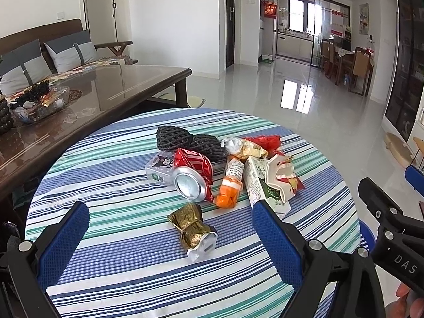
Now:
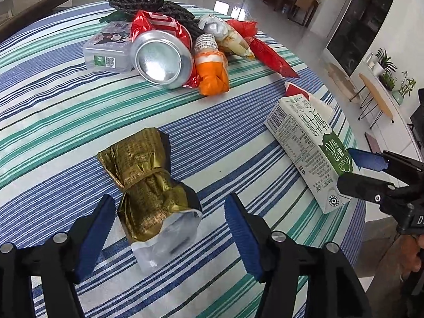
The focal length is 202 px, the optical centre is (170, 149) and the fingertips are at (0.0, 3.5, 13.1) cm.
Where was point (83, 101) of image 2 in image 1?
[142, 202]
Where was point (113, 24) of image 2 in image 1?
[165, 151]
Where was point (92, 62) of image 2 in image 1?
[150, 176]
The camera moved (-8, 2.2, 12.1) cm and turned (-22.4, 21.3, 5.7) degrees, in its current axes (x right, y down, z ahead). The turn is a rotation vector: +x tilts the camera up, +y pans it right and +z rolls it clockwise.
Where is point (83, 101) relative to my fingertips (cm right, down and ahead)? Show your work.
In image 1: (142, 202)
Lens distortion: too large to triangulate
Estimated depth ≈ 18.2 cm
Right of the camera ≈ -8.6 cm
Down from the camera ≈ -4.7 cm
Offset = (right, down, depth) - fingertips = (-8.6, -4.7, 18.2) - (0.0, 3.5, 13.1) = (-8.6, -8.2, 5.1) cm
If I closed now, would that point be between the fingertips? no
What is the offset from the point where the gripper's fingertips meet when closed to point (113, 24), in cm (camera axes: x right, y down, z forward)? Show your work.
In image 1: (165, 151)
Lens distortion: too large to triangulate
Estimated depth ≈ 22.5 cm
Right of the camera ≈ -7.7 cm
Down from the camera ≈ -16.7 cm
Offset = (right, down, depth) - fingertips = (-7.7, -16.7, 22.5) - (0.0, 3.5, 13.1) = (-7.7, -20.2, 9.4) cm
If I closed now, would that point be between the fingertips? no
